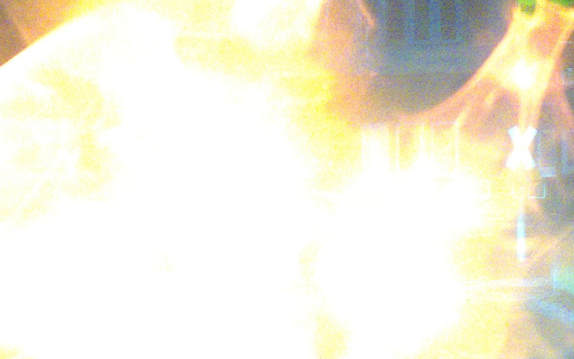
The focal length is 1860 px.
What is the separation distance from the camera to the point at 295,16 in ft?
177

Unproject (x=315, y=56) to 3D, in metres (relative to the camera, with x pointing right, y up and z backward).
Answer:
(0.82, 3.54, -53.83)

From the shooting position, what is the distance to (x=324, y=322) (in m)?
8.05

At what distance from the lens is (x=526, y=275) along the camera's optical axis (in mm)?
25037

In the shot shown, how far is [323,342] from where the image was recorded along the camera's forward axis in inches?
316

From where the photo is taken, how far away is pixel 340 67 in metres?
53.6

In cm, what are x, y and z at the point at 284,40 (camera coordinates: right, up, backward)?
(-7, 400, -5391)

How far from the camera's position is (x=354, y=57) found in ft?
176

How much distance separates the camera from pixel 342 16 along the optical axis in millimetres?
53476

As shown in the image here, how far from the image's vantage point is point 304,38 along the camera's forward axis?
53.8m

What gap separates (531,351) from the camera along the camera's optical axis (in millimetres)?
14892

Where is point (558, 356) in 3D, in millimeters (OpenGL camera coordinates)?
(2119, -1374, -14542)
